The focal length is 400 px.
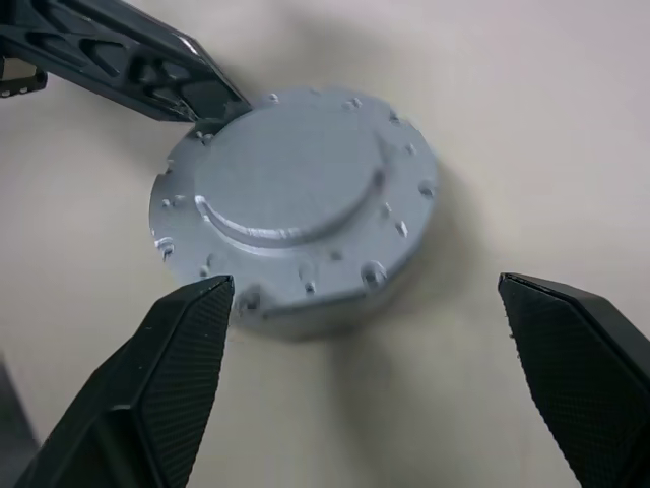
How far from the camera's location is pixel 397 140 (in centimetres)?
13.9

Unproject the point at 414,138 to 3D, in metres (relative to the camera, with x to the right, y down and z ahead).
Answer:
(0.033, -0.036, 0.139)

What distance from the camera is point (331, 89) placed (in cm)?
15.3

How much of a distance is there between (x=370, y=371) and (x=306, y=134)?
8.1 centimetres

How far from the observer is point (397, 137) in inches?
5.49

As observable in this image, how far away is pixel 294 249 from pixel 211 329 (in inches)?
1.63

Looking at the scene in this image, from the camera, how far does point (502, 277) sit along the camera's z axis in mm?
98

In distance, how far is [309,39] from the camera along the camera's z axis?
0.220 m

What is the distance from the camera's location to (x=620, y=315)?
0.071 meters

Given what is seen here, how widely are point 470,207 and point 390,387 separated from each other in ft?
0.246

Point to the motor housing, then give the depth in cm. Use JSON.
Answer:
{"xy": [335, 304], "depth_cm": 11.7}

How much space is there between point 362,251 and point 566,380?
6.0cm

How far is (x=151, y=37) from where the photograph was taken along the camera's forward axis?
0.114m

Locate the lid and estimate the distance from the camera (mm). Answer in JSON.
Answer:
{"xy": [284, 183], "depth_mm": 125}

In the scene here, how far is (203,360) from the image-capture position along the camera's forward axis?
78 mm

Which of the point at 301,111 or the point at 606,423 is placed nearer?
the point at 606,423

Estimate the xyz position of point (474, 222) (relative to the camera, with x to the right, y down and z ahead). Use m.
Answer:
(0.058, -0.008, 0.150)

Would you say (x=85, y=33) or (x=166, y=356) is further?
(x=85, y=33)
